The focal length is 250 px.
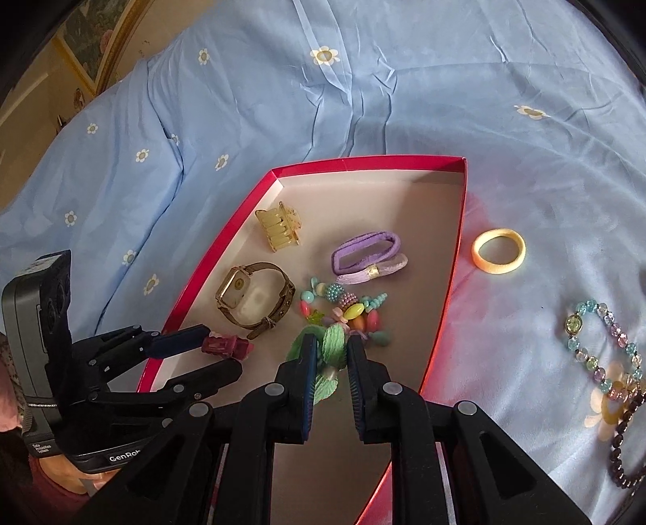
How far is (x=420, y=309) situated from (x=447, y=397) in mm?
53

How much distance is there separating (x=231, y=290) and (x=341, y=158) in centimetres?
15.4

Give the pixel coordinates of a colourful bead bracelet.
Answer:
(347, 312)

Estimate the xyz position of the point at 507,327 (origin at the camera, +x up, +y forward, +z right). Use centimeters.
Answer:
(-2.8, 10.8, 9.7)

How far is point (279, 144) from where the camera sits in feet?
1.31

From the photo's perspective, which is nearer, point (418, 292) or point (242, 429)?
point (242, 429)

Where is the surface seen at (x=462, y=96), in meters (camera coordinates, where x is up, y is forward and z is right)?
(0.242, 0.232, 0.180)

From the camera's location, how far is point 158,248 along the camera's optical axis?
43.9 centimetres

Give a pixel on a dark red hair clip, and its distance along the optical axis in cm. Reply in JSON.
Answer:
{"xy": [225, 346], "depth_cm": 15.3}

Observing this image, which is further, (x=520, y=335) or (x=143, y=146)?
(x=143, y=146)

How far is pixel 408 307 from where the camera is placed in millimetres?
139

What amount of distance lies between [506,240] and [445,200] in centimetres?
5.8

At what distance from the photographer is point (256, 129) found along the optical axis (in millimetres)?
425

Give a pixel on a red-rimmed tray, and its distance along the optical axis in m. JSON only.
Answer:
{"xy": [456, 259], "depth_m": 0.115}

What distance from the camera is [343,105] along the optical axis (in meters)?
0.34

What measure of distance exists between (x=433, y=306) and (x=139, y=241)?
69.2 cm

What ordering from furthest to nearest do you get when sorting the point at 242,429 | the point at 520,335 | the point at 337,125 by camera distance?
the point at 337,125
the point at 520,335
the point at 242,429

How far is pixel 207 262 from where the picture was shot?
22.0cm

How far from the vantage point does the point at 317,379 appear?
0.374 ft

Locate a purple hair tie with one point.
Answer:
(370,252)

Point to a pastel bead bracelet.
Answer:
(605, 347)

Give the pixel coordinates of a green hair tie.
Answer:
(328,355)

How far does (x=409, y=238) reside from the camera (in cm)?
16.8
